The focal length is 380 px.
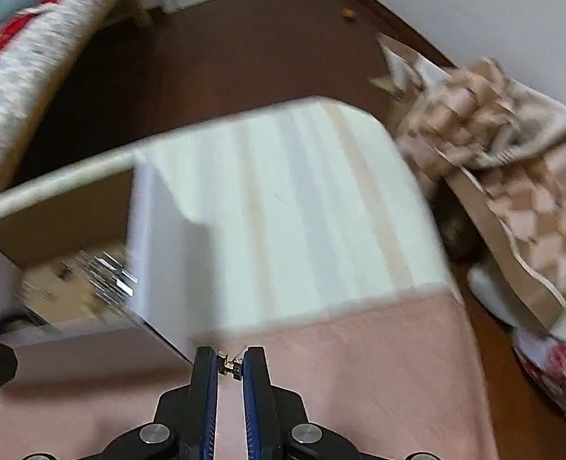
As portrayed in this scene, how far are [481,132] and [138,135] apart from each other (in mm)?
1011

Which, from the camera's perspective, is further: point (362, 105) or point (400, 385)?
point (362, 105)

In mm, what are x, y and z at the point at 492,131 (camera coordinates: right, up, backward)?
(346, 164, -547)

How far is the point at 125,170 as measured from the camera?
23.8 cm

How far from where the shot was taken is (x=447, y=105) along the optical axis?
54.8 centimetres

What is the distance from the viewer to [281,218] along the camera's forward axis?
27.1cm

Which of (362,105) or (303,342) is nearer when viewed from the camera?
(303,342)

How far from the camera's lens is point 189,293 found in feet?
0.810

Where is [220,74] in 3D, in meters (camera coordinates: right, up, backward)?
(-0.211, 0.568, -1.306)

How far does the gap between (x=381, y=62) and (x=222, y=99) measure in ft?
1.816

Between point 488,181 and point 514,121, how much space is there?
0.113 meters

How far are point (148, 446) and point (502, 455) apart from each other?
65.0 cm

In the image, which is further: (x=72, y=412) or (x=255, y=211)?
(x=255, y=211)

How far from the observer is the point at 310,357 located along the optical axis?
0.683 feet

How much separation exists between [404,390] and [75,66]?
2.188 metres

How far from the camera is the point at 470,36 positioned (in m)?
0.841

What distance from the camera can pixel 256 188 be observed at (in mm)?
293

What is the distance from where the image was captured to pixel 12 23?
97.0 cm

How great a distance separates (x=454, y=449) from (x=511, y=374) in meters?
0.510

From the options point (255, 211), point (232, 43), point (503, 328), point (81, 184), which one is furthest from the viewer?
point (232, 43)

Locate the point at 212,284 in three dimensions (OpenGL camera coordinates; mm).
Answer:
(-47, -36, -249)

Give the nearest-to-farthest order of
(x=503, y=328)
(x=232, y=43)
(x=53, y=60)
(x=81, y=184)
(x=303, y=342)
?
(x=303, y=342) < (x=81, y=184) < (x=503, y=328) < (x=53, y=60) < (x=232, y=43)

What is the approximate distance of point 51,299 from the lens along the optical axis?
0.262 meters
